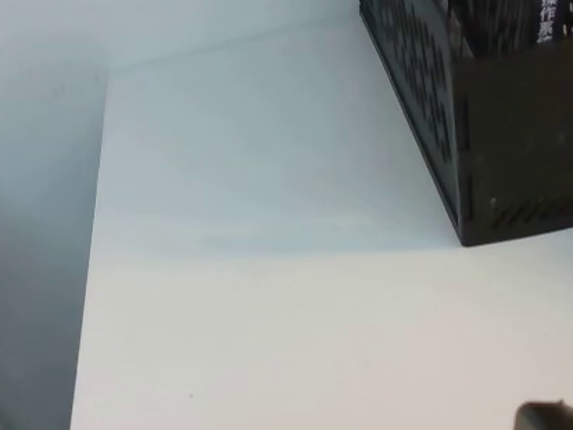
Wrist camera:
Along the viewing direction, how far away is the stand at (552,168)?
0.340 metres
Is the gap between the camera and the spot at pixel (194,106) smaller than 0.4 metres?
Nope
I'd like the distance from the camera to the spot at pixel (398,366).
0.316 metres
Along the viewing direction, how far away is the spot at pixel (108,104)?
0.526 metres
What's farther from the viewpoint: the spot at pixel (498,110) or the spot at pixel (351,121)?
The spot at pixel (351,121)
Camera distance of the spot at pixel (153,376)?
0.332 metres
I want to know how far the spot at pixel (194,106) is from the stand at (552,168).
0.235 metres
the spot at pixel (380,253) further than 0.81 metres from cam
Nope
